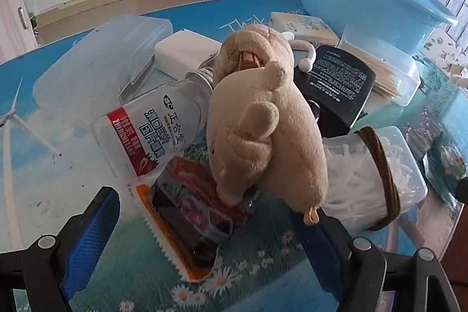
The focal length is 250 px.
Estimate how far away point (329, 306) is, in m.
0.091
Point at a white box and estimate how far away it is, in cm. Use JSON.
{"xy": [185, 51], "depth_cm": 17.6}
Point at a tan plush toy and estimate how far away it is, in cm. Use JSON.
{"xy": [264, 130], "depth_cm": 8.4}
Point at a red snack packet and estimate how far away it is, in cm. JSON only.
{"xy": [196, 218], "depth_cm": 9.9}
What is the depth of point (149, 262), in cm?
10.8
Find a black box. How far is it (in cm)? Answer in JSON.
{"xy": [337, 81], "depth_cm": 16.6}
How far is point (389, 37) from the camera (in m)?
0.208
